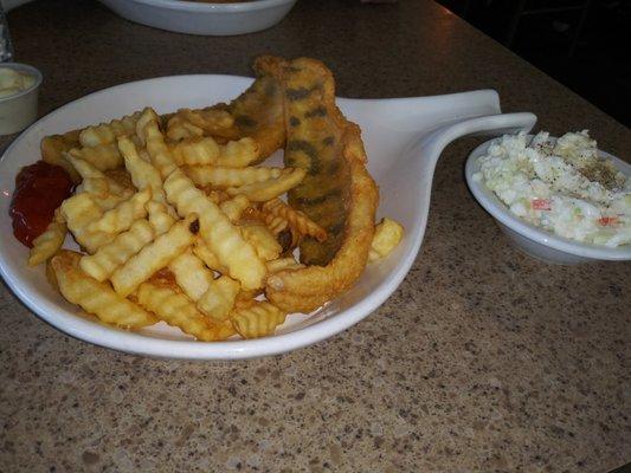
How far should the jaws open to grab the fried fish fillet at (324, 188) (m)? 0.049 metres.
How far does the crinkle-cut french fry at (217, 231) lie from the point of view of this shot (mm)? 425 millimetres.
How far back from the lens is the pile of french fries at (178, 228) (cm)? 42.2 centimetres.
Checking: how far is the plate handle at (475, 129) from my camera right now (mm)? 554 millimetres.
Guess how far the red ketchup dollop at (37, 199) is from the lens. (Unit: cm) 45.6 centimetres.
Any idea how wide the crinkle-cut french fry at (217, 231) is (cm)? 1.6 centimetres.
